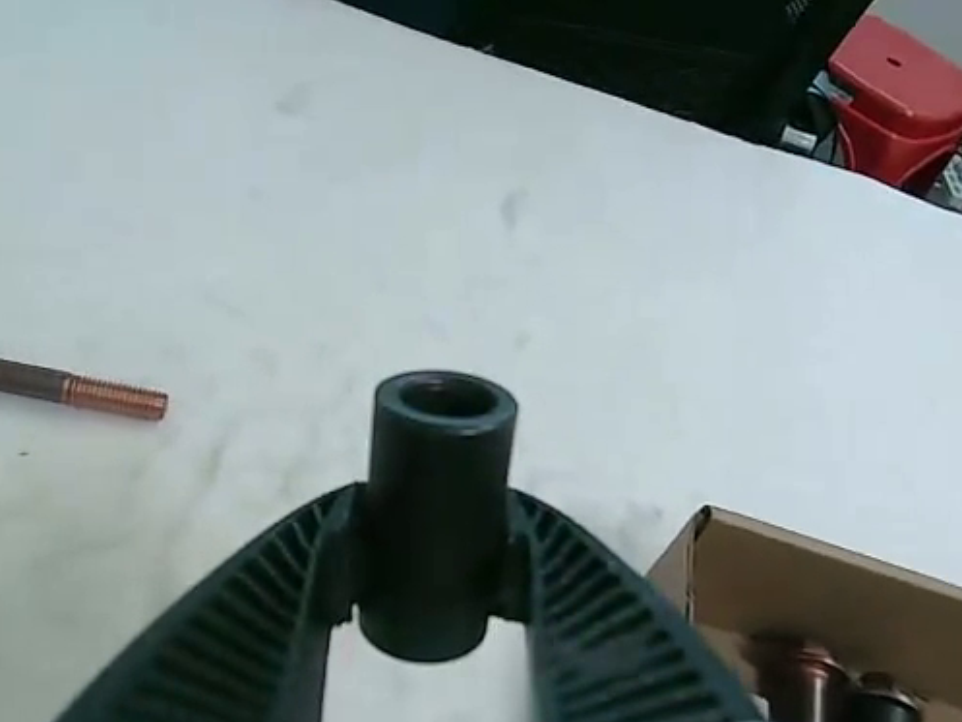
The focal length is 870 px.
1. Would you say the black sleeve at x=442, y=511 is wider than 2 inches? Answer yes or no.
no
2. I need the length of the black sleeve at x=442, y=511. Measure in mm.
43 millimeters
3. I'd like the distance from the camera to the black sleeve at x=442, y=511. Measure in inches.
4.7 inches
